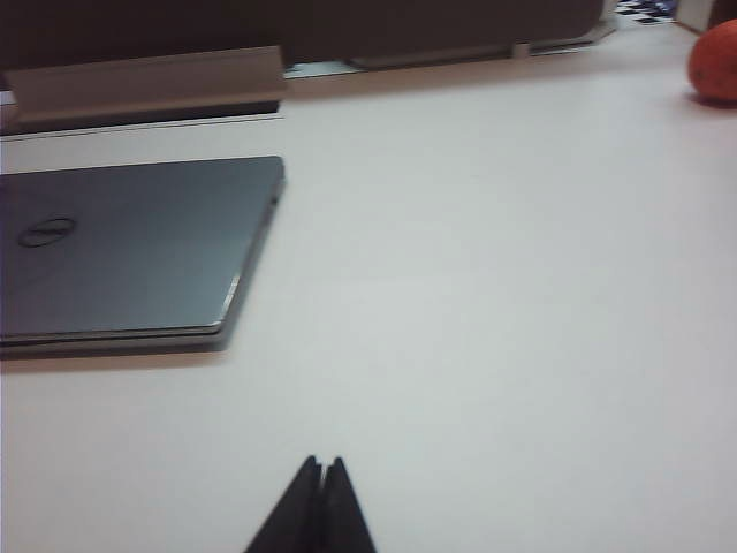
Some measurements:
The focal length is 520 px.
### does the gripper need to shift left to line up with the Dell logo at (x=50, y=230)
Yes.

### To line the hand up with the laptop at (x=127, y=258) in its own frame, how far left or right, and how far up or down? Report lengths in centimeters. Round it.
Left: 16 centimeters / down: 10 centimeters.

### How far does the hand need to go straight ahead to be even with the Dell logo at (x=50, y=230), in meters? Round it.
0.29 meters.

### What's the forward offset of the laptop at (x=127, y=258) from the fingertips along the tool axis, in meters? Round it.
0.24 meters.

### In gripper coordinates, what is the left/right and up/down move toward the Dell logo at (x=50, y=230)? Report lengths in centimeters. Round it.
Left: 24 centimeters / down: 10 centimeters.

